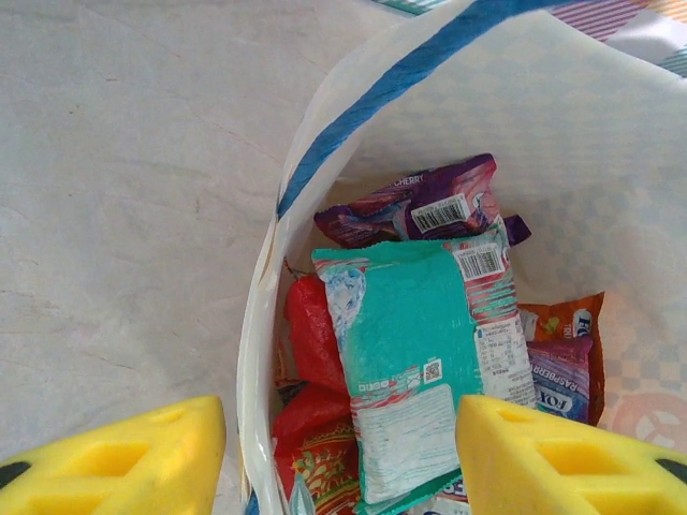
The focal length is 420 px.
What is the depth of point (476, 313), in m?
0.238
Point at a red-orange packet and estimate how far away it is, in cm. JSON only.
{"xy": [573, 319], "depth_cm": 29.6}
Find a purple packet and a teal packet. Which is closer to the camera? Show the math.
Purple packet: pixel (444, 203), depth: about 26.7 cm
Teal packet: pixel (425, 317), depth: about 22.7 cm
Depths: 22.7 < 26.7
Answer: teal packet
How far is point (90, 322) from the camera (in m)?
0.323
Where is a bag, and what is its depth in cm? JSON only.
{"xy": [578, 120], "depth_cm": 19.7}
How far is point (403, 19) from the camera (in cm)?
46.7
